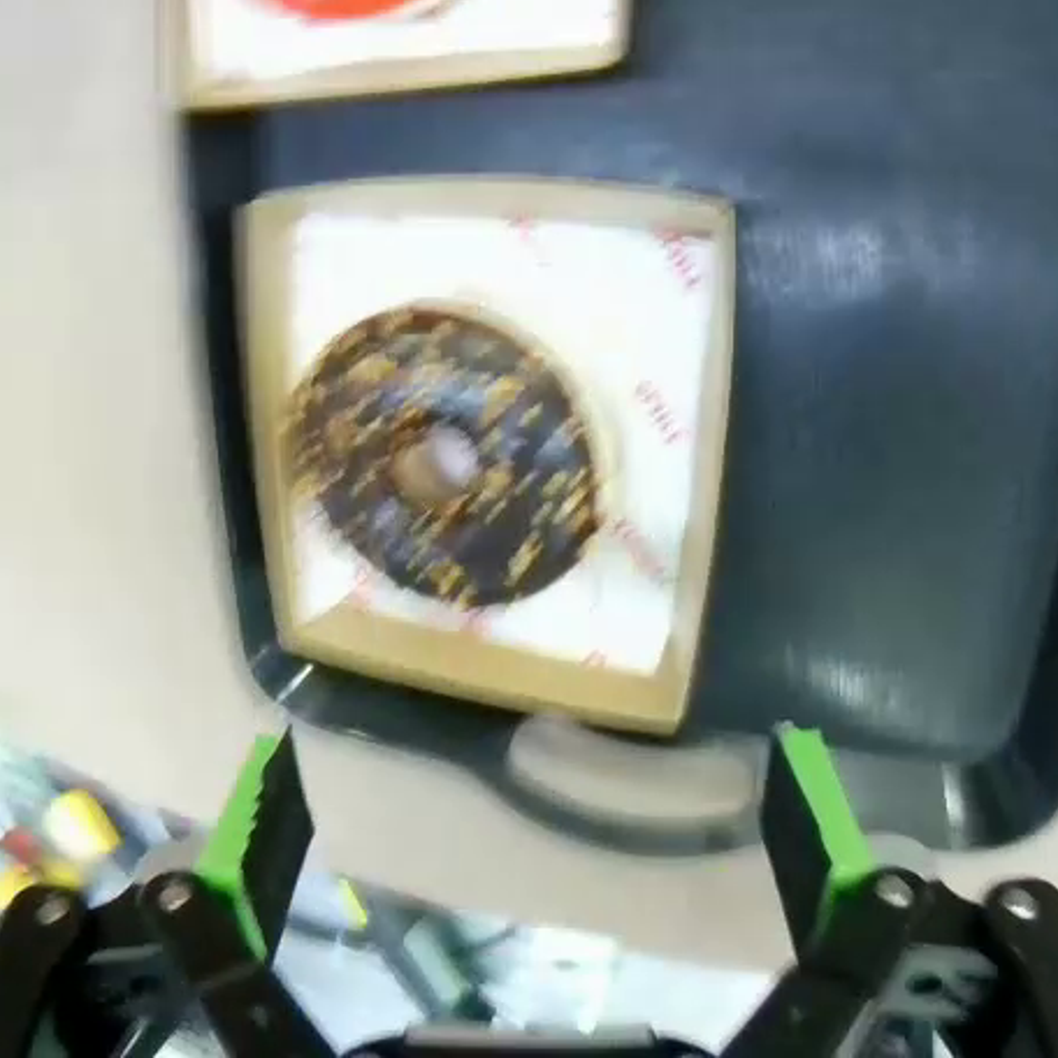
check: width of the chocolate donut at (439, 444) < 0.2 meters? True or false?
True
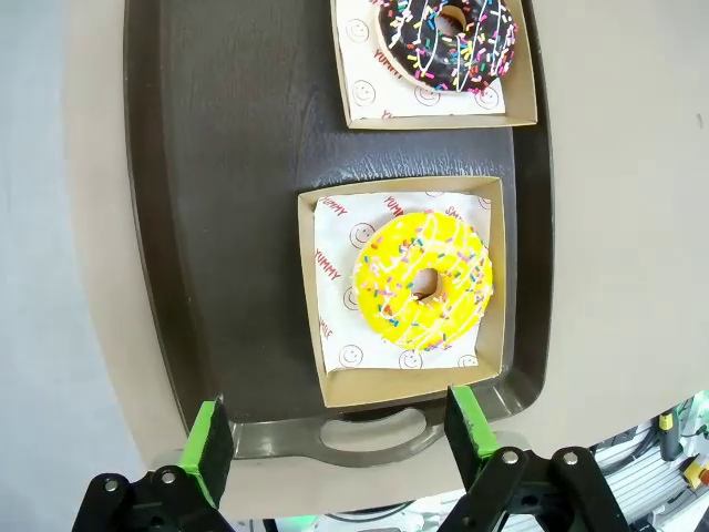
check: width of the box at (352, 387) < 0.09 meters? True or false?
False
